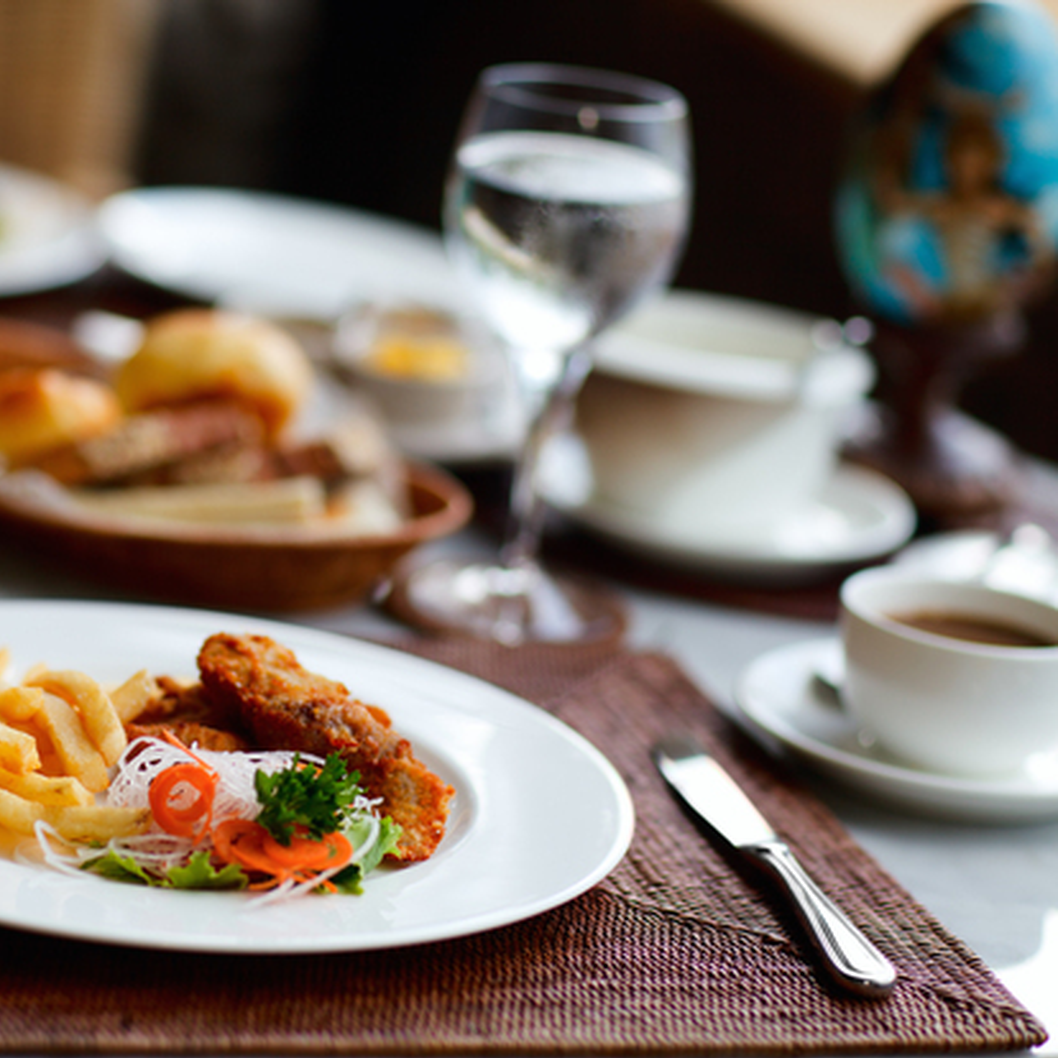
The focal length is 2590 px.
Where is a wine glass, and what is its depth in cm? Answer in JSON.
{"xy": [550, 295], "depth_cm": 92.3}
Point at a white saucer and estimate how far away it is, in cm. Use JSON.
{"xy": [773, 545], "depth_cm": 104.0}
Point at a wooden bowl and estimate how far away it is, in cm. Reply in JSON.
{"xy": [134, 545], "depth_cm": 93.1}
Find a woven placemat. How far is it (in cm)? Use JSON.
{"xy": [103, 995], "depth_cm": 69.0}
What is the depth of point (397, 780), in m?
0.757
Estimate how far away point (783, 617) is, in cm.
101.2
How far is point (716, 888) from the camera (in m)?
0.774
